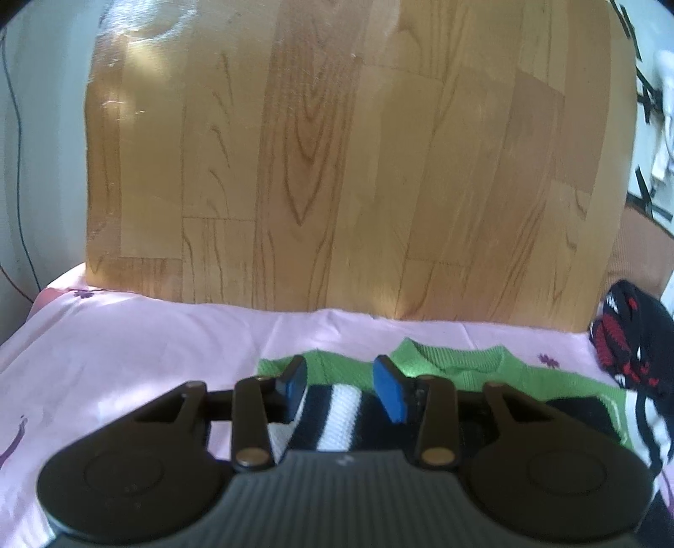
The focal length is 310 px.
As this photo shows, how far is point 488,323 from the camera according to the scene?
15.90 inches

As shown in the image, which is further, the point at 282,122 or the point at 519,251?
the point at 519,251

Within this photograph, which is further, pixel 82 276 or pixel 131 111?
pixel 82 276

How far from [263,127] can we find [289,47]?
90 mm

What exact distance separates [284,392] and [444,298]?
32.7 cm

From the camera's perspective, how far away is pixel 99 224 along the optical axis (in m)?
0.290

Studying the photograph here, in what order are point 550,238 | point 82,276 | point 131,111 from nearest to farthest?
1. point 131,111
2. point 82,276
3. point 550,238

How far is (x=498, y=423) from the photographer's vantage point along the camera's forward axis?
6.5 cm

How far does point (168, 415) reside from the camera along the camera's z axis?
0.242 ft

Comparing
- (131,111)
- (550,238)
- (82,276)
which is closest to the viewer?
(131,111)

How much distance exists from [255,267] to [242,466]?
31.0cm

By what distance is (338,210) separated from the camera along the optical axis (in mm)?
329

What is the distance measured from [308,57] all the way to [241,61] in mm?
68

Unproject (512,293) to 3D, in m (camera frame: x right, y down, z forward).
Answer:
(0.229, 0.006, 0.390)

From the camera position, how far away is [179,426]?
6.4cm

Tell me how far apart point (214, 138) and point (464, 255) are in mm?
314

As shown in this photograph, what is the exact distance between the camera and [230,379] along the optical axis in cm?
24.4

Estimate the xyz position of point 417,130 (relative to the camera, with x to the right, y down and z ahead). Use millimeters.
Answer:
(74, -165, 291)

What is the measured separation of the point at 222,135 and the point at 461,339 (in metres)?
0.355

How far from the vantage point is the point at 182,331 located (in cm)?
28.5

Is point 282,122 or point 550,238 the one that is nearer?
point 282,122

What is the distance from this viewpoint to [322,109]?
277 mm

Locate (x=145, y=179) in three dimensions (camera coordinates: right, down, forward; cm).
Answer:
(-22.5, -12.3, 28.3)
